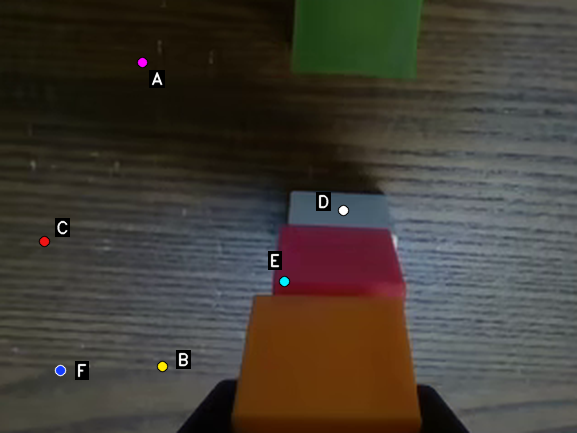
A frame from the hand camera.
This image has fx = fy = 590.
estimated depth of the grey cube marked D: 6 inches
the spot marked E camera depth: 5 inches
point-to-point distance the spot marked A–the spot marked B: 4 inches
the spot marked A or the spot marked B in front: the spot marked A
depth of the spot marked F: 7 inches
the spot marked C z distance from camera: 7 inches
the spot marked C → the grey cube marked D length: 3 inches
